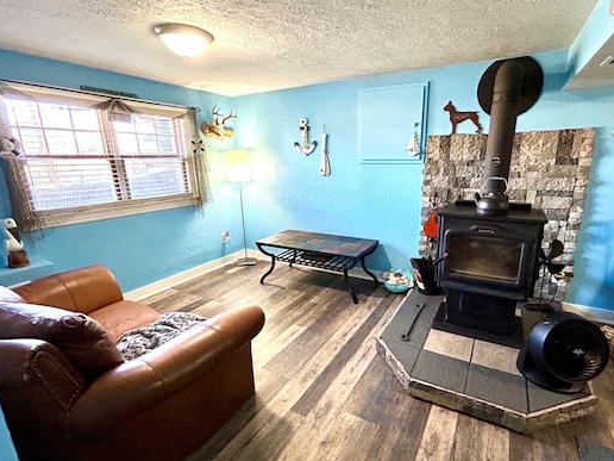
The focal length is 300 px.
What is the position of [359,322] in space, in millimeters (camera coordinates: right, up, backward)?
(482, -810, -2586)

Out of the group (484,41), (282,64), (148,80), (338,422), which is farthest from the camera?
(148,80)

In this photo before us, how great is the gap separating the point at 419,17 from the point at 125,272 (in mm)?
3333

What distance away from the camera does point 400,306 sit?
8.19 feet

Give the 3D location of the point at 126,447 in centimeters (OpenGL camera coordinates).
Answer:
(-72, -88, -127)

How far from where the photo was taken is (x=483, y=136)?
2558mm

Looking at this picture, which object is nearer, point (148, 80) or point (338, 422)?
point (338, 422)

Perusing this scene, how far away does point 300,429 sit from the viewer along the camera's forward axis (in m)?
1.59

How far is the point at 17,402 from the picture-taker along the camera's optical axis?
45.8 inches

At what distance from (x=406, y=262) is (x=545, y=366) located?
5.76 ft

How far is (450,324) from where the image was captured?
2.14 m

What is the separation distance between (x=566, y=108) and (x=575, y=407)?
2.18 metres

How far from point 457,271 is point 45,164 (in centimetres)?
335

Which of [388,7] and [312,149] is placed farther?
[312,149]

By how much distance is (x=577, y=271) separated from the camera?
2.37m

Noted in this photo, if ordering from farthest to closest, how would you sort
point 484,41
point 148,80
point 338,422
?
point 148,80 > point 484,41 > point 338,422

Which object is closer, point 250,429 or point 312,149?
point 250,429

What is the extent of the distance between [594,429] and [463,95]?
2551 mm

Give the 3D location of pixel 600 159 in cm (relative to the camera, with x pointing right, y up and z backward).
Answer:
(234, 57, -218)

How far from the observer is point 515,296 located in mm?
1808

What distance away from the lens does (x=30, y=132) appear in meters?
2.60

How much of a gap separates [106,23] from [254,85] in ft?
5.47

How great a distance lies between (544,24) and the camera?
177cm
